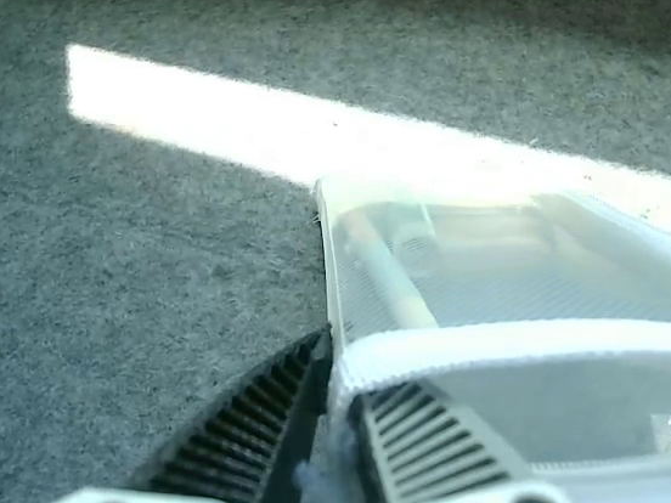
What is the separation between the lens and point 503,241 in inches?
10.98

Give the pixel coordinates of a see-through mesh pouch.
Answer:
(507,284)

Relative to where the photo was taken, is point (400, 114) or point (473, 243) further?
point (400, 114)

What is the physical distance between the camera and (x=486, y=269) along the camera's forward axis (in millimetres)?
271

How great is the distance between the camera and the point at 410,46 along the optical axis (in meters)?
0.344

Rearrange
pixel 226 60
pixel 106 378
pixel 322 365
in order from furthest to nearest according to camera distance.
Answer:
1. pixel 226 60
2. pixel 106 378
3. pixel 322 365

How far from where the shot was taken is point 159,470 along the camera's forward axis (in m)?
0.086

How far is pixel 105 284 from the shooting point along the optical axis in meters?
0.282

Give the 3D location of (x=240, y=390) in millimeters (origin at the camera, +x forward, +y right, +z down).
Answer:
(110, -19, 28)

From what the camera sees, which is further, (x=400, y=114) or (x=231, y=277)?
(x=400, y=114)

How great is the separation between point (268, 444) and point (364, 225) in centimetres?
19.3

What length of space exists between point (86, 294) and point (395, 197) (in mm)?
166

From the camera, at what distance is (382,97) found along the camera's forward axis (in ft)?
1.076

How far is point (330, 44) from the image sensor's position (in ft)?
1.138

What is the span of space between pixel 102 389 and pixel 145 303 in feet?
0.147

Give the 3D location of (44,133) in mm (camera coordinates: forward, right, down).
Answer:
(324, -168, -68)

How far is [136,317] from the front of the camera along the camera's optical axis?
27.4cm

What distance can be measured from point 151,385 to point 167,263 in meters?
0.063
